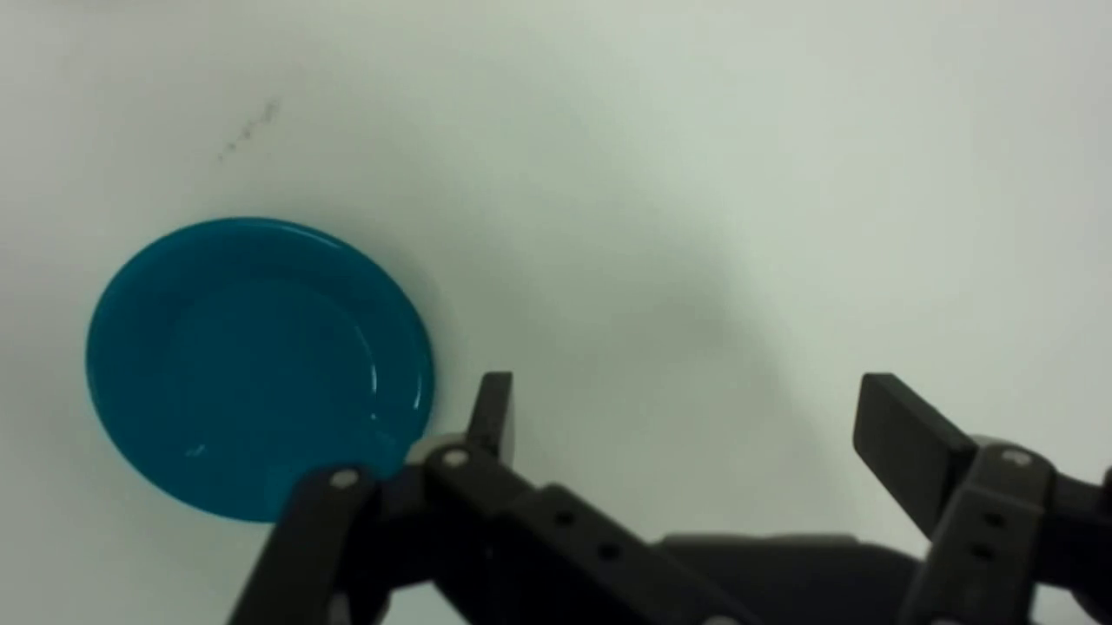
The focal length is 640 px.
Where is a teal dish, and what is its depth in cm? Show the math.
Position in the image: (261, 365)
Endpoints: (103, 426), (409, 299)
Size in the image = √((409 − 103)² + (426 − 299)²) = 331 px
Physical size ≈ 9.9 cm
Distance = focal length × physical size / size in the image = 640 × 9.9 / 331 = 19.1 cm
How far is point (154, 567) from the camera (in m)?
0.222
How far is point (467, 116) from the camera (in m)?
0.180
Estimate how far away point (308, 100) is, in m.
0.177
